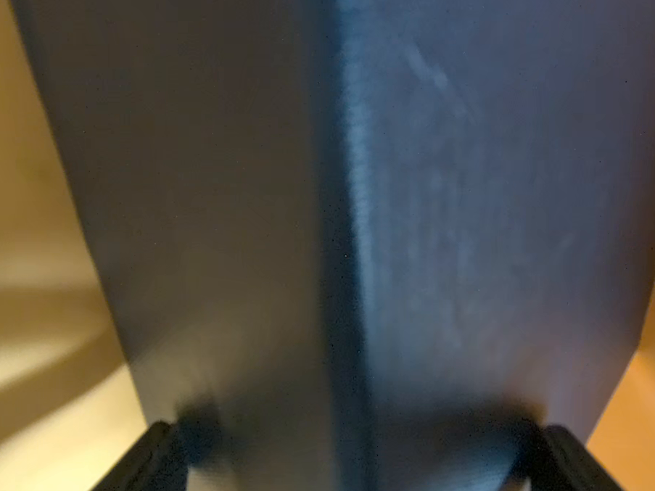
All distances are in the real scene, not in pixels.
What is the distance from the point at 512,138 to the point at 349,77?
0.030m

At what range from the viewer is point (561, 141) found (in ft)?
0.233

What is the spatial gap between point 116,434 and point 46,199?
5.6 cm

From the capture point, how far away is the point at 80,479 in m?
0.117

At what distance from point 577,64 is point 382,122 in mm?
41

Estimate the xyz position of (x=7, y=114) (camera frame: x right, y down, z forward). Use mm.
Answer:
(-52, -21, 82)

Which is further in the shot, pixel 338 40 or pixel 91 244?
pixel 91 244

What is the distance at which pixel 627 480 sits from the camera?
7.92 inches

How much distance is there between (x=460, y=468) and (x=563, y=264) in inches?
1.46

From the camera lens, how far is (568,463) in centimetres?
8.4

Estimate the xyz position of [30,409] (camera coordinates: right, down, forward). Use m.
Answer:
(-0.057, 0.029, 0.103)

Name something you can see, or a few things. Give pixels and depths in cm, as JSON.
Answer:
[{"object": "box", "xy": [346, 135], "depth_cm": 4.3}]

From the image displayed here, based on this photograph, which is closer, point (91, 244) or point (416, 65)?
point (416, 65)

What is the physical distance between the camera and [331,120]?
42 mm

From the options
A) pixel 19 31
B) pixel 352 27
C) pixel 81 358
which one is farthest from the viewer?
pixel 81 358

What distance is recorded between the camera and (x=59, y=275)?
9.7cm

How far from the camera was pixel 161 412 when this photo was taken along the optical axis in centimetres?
10.9

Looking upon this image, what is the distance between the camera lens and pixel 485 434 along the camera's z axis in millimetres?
84
